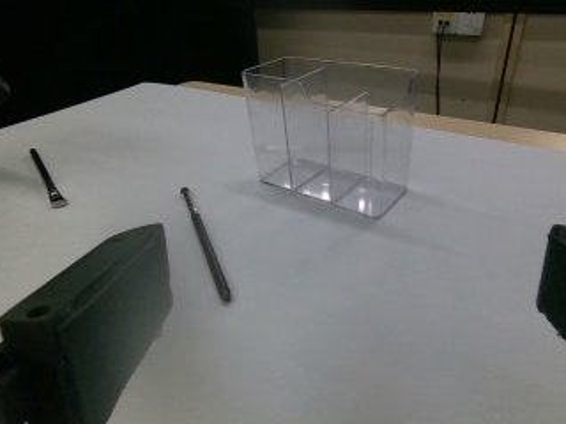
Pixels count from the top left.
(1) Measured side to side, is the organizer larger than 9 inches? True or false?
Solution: False.
